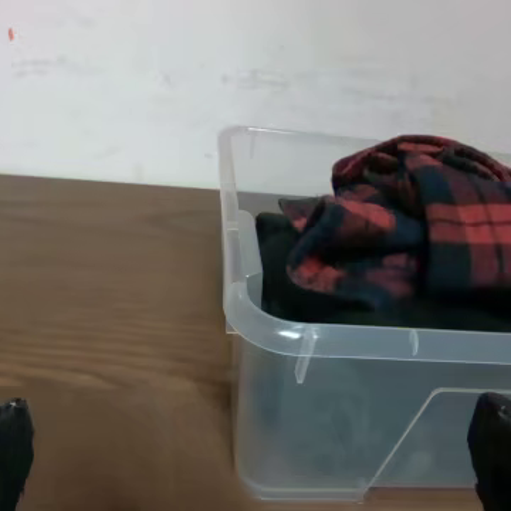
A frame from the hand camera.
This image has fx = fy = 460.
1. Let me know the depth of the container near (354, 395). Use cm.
21 cm.
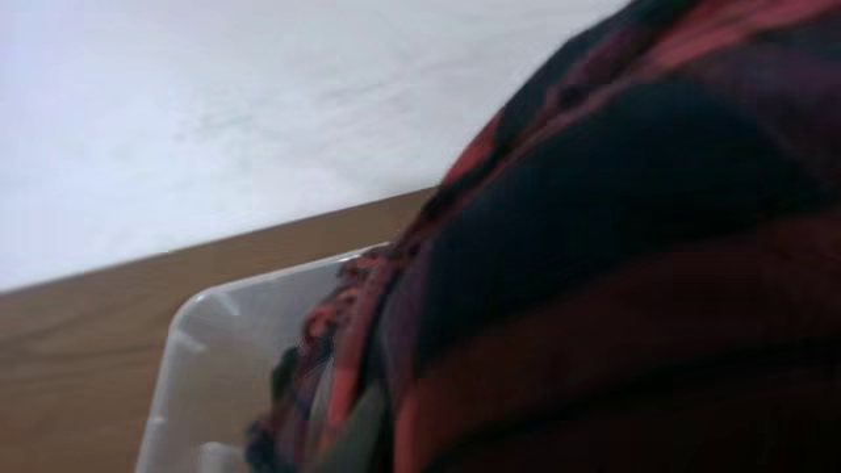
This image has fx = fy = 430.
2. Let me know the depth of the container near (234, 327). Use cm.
30 cm.
